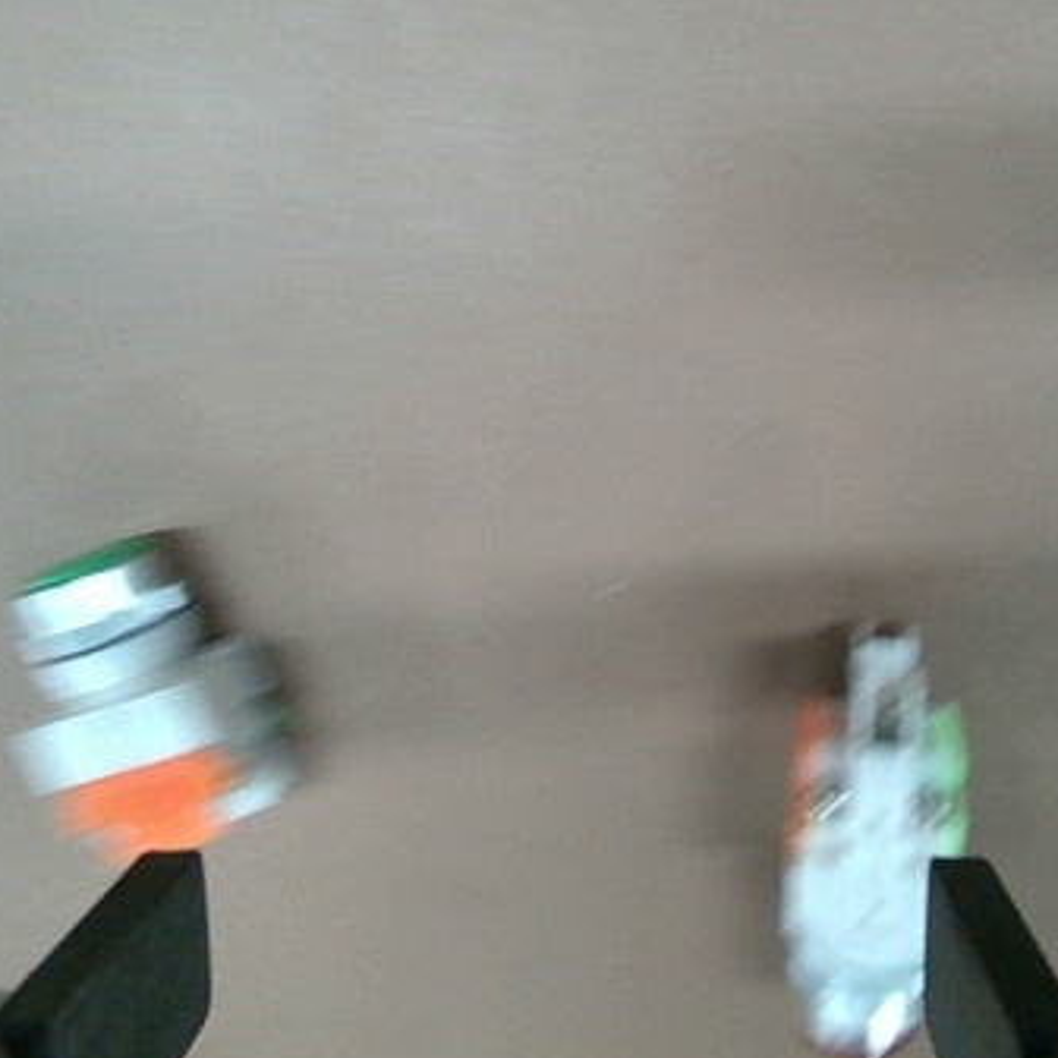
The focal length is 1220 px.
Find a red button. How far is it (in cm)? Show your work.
Position in the image: (140, 697)
Endpoints: (70, 562), (215, 831)
Apparent size = √((215 - 70)² + (831 - 562)²) = 306 px
True size ≈ 6.3 cm
Depth = focal length · true size / apparent size = 1220 · 6.3 / 306 = 25.1 cm
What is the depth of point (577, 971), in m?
0.281
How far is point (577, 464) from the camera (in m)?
0.251
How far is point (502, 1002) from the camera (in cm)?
28.5
